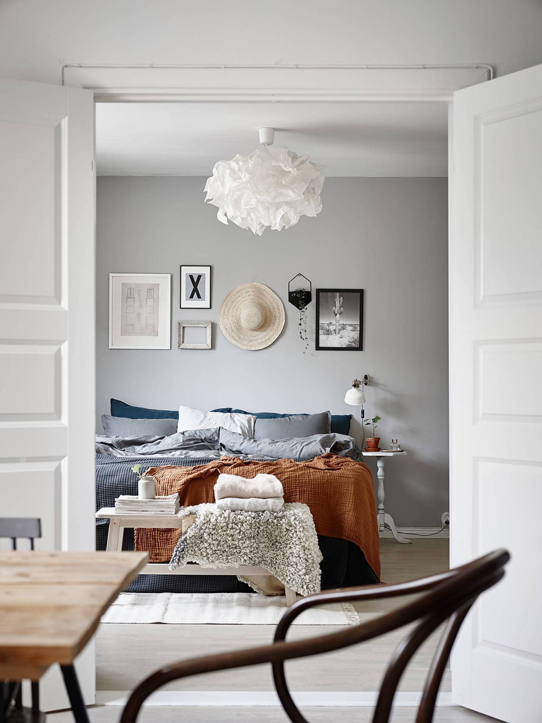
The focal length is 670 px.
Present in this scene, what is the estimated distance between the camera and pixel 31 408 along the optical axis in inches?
93.0

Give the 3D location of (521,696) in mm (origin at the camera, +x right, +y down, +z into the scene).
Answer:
(841, 1129, 2250)

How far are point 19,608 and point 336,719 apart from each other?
162cm

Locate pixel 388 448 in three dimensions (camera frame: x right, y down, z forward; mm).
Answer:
(983, 726, 5598)

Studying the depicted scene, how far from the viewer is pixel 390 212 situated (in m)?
5.79

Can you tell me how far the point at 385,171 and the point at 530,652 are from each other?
435 cm

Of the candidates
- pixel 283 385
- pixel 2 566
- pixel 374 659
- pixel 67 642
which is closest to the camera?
pixel 67 642

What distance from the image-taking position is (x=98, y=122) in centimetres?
462

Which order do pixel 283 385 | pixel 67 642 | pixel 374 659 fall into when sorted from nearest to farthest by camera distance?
pixel 67 642 < pixel 374 659 < pixel 283 385

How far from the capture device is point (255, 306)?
226 inches

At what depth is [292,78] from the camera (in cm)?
252

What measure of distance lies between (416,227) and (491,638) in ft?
13.3

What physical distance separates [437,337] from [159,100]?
376 centimetres

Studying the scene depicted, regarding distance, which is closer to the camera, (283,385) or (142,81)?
(142,81)

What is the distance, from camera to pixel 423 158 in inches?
213

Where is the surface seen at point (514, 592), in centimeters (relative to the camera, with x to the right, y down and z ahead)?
(83, 79, 229)

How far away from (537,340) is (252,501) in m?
1.81

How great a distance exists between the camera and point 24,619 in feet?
3.35

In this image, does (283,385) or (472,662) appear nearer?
(472,662)

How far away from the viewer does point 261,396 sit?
19.0ft

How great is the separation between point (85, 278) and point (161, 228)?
3.52m

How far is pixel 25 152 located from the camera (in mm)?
2377

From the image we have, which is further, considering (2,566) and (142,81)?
(142,81)
